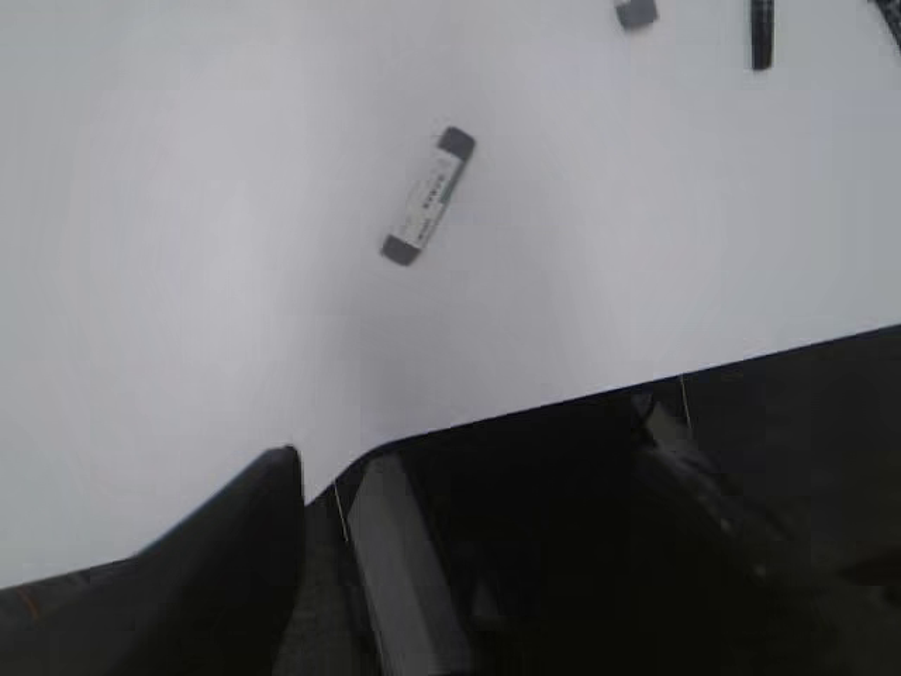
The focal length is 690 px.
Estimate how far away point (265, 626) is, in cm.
10.1
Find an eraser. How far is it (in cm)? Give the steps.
Position in the image: (432, 190)
Edges: (395, 262), (464, 133)
Apparent size = √((464 - 395)² + (262 - 133)²) = 146 px
Actual size ≈ 6.6 cm
Depth = focal length × actual size / apparent size = 690 × 6.6 / 146 = 31.2 cm
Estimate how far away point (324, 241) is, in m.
0.315
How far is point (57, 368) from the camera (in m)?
0.306
